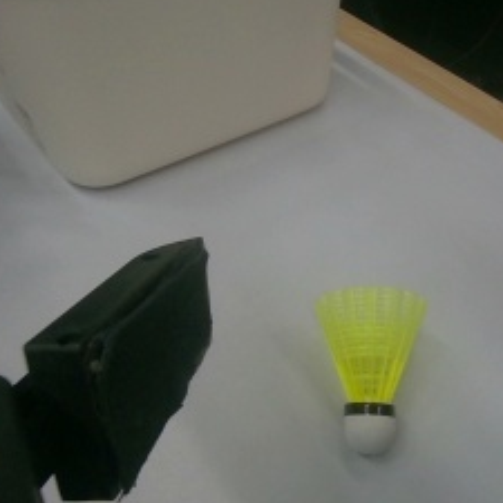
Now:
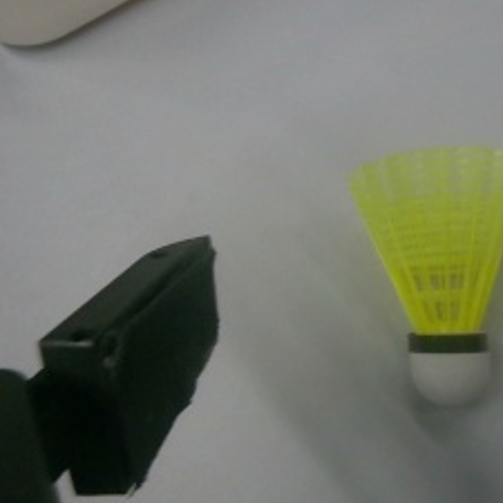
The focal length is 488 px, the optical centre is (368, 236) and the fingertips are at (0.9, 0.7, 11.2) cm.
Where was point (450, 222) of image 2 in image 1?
[376, 331]
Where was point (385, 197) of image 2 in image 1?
[338, 313]
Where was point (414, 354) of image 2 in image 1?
[347, 416]
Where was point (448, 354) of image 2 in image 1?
[370, 415]
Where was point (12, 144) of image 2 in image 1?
[69, 253]
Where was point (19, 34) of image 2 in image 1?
[86, 176]
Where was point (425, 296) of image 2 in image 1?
[358, 378]
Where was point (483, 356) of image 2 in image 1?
[393, 421]
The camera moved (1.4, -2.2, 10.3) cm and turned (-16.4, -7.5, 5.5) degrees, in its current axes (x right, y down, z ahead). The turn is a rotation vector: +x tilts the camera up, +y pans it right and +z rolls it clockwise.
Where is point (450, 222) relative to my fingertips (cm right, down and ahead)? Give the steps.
Match in image 1: (376, 331)
Lens distortion: small
With the camera's turn undone = (376, 331) rotated by (16.4, 7.5, -5.5) degrees = (443, 186)
Shift in y = 186 - 222 = -36 px
Pixels from centre = 186 - 236 = -50 px
Depth = (focal length × move down - pixels from centre × move ahead) / shift = (488 × (-2.2) - (-50) × 10.3) / (-36) = (-1073.6 - (-515)) / (-36) = -558.6 / (-36) = 15.5 cm
Right of the camera = (x - centre x) × depth / focal length = (450 - 368) × 15.5 / 488 = 2.6 cm
Down from the camera = (y - centre y) × depth / focal length = (222 - 236) × 15.5 / 488 = -0.4 cm
Offset = (right, down, depth) - fingertips = (2.6, -0.4, 15.5) - (0.9, 0.7, 11.2) = (1.7, -1.1, 4.3) cm
Between the fingers? no
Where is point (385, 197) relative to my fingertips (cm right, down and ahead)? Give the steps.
Match in image 1: (338, 313)
Lens distortion: small
With the camera's turn undone = (338, 313) rotated by (16.4, 7.5, -5.5) degrees = (403, 172)
Shift in y = 172 - 197 = -25 px
Pixels from centre = 172 - 236 = -64 px
Depth = (focal length × move down - pixels from centre × move ahead) / shift = (488 × (-2.2) - (-64) × 10.3) / (-25) = (-1073.6 - (-659.2)) / (-25) = -414.4 / (-25) = 16.6 cm
Right of the camera = (x - centre x) × depth / focal length = (385 - 368) × 16.6 / 488 = 0.6 cm
Down from the camera = (y - centre y) × depth / focal length = (197 - 236) × 16.6 / 488 = -1.3 cm
Offset = (right, down, depth) - fingertips = (0.6, -1.3, 16.6) - (0.9, 0.7, 11.2) = (-0.3, -2.0, 5.4) cm
Between the fingers? no
